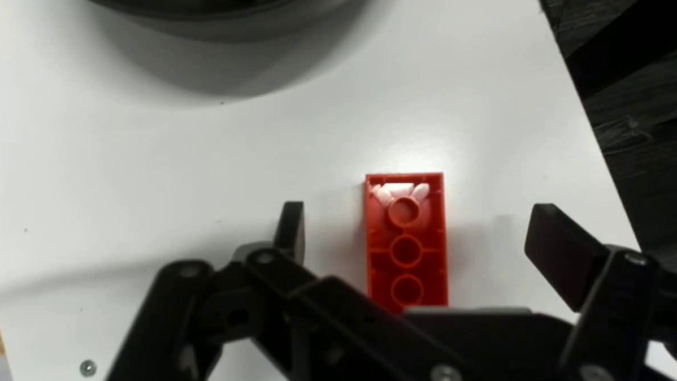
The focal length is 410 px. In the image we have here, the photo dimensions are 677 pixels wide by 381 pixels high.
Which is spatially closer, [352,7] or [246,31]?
[246,31]

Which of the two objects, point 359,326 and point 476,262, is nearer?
point 359,326

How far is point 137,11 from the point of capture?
140 millimetres

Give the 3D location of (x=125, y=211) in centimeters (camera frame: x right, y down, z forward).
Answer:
(-10.6, 1.1, 20.6)

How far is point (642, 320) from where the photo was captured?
84 millimetres

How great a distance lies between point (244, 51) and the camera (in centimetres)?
20.9

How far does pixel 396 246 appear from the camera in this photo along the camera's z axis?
0.174 metres

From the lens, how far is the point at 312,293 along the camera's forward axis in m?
0.091

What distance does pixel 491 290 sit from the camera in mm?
188

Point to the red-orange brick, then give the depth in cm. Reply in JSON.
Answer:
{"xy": [406, 241], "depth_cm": 17.4}

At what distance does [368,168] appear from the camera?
0.198m

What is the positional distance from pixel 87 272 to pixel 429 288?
165mm

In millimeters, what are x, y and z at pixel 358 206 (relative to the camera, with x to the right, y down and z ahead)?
(10, 8, 197)

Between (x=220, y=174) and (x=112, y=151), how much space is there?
0.057 m

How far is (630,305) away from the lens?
0.290ft

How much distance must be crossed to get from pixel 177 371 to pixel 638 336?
87 millimetres

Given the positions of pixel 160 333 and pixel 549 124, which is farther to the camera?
pixel 549 124

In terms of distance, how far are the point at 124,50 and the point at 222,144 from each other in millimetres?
73
